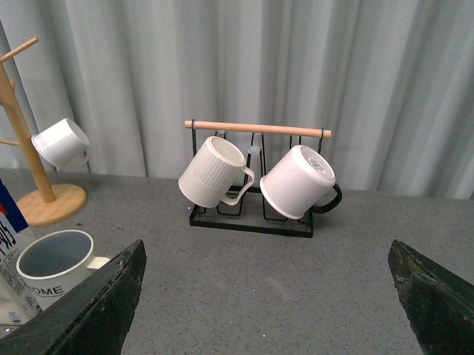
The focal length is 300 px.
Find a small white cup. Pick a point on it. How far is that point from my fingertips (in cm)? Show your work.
Where the fingertips would meet: at (260, 247), depth: about 10.0 cm
Small white cup: at (63, 144), depth: about 51.7 cm
Forward = object depth - fingertip depth = 51.7 - 10.0 = 41.7 cm
Right of the fingertips: about -31.5 cm
Down from the fingertips: about -8.7 cm
Total distance = sqrt(forward^2 + right^2 + down^2) = sqrt(41.7^2 + (-31.5)^2 + (-8.7)^2) = 53.0 cm
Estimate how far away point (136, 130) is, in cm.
65.2
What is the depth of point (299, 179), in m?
0.44
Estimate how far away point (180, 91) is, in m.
0.59
